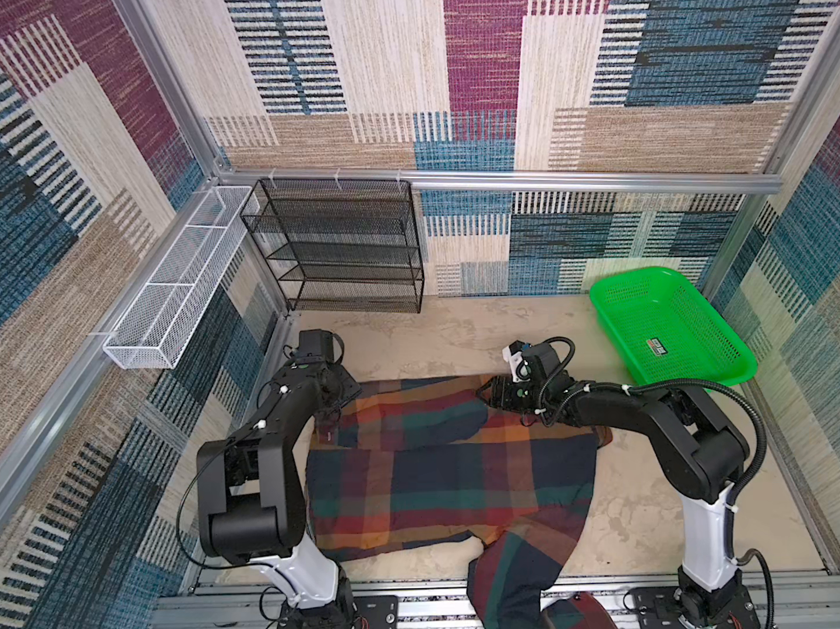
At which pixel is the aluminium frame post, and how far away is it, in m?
(770, 174), 0.963 m
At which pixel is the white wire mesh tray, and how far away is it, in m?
(163, 319), 0.731 m
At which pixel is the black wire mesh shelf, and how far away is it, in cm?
(329, 244), 112.8 cm
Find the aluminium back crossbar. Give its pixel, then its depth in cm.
(770, 181), 96.3 cm
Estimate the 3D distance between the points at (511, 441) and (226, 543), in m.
0.59
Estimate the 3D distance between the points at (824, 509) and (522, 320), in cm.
75.6
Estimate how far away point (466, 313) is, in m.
1.21
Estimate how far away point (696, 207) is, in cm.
106.9
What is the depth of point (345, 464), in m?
0.94
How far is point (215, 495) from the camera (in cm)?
46.6
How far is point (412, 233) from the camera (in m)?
1.02
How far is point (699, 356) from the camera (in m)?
1.10
